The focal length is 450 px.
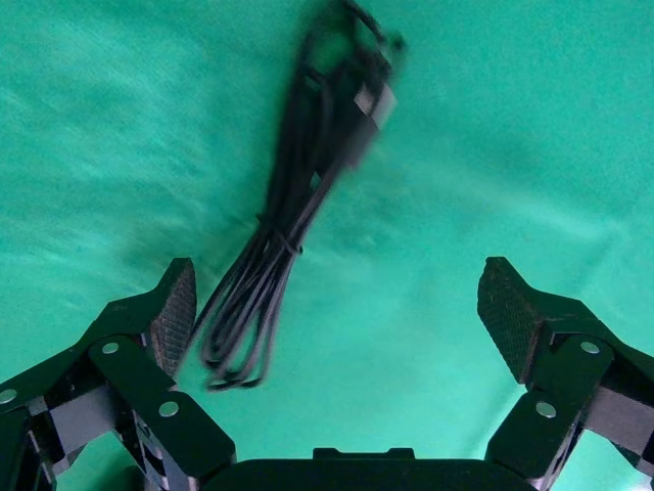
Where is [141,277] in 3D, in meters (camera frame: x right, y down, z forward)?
(-0.064, 0.011, 0.152)

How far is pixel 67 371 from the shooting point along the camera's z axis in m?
0.09

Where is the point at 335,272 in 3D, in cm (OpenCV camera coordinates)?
(0.3, 1.0, 17.1)

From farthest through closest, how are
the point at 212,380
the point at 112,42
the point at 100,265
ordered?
the point at 212,380, the point at 100,265, the point at 112,42

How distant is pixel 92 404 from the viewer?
0.306 ft

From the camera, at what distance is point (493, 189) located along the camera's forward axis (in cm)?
17.4

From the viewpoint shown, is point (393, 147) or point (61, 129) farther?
point (393, 147)

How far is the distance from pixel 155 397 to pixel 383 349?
5.00 inches

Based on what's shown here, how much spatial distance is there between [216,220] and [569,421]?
0.375 ft

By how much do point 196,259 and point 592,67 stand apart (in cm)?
15.6

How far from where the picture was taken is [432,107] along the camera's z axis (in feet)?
0.50

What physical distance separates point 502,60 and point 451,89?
20 mm

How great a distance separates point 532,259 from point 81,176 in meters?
0.18

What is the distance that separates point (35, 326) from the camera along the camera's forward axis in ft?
0.49

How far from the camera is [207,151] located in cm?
14.0

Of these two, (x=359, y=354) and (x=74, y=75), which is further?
(x=359, y=354)

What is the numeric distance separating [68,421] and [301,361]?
106 millimetres

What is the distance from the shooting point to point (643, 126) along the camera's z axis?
0.18 meters

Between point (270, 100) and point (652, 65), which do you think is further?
point (652, 65)

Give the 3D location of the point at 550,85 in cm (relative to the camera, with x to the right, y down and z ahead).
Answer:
(7.9, -5.7, 16.1)

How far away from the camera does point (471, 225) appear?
178mm

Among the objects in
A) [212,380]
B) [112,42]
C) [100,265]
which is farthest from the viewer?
[212,380]

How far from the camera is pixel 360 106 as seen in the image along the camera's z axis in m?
0.14
